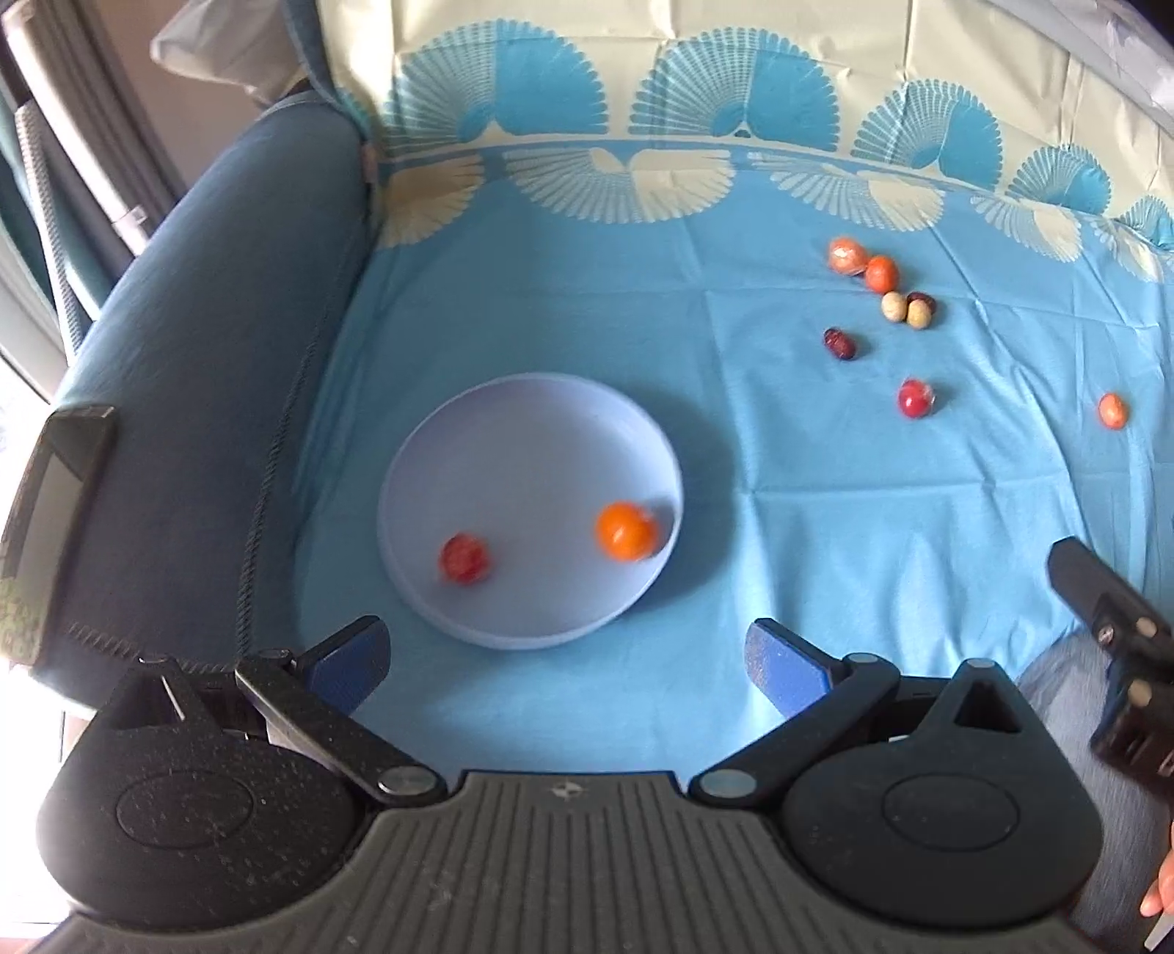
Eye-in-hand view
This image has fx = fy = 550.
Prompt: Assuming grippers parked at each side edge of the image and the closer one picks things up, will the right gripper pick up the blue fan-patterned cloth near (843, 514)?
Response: yes

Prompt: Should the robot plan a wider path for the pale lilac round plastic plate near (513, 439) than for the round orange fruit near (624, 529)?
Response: yes

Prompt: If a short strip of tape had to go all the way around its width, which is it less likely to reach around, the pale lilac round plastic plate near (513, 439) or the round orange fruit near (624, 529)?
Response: the pale lilac round plastic plate

